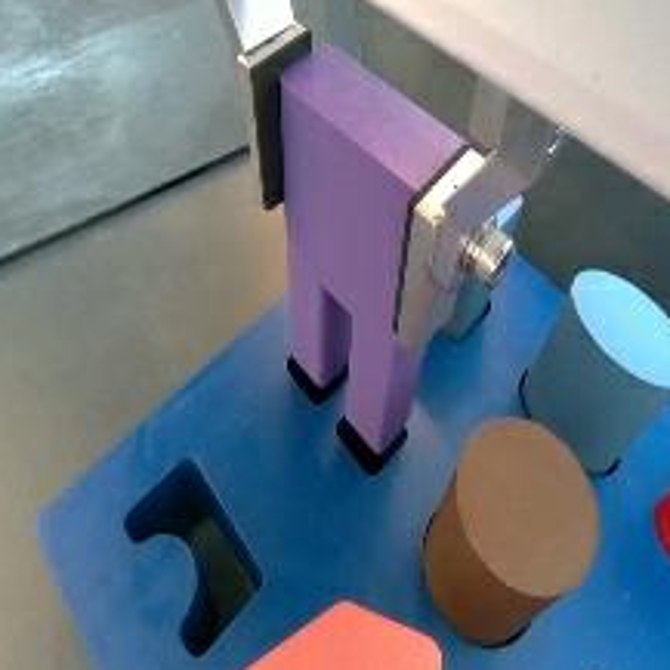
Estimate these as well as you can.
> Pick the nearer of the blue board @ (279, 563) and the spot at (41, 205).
The blue board @ (279, 563) sits closer.
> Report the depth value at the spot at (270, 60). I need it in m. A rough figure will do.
Approximately 0.13 metres.
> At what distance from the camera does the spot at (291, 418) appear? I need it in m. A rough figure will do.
Estimated at 0.20 metres.
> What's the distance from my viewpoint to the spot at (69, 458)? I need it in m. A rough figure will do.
Approximately 0.24 metres.
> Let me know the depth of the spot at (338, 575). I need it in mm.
175 millimetres from the camera.
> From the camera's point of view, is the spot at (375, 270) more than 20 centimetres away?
No.
